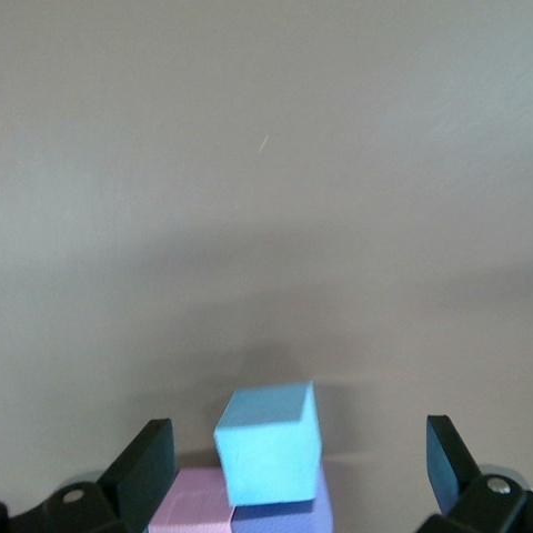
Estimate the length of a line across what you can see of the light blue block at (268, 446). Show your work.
Actual span: about 8.0 cm
Edges: (262, 388), (275, 502)
Apparent span = sqrt((275 - 262)^2 + (502 - 388)^2) = 115 px
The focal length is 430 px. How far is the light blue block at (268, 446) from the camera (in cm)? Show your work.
Distance from the camera = focal length * actual span / apparent span = 430 * 8.0 / 115 = 29.9 cm
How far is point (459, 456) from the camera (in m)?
0.119
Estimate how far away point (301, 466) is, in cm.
28.6
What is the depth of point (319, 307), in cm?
32.3
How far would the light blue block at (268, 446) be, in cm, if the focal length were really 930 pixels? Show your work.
Distance from the camera = focal length * actual span / apparent span = 930 * 8.0 / 115 = 64.7 cm
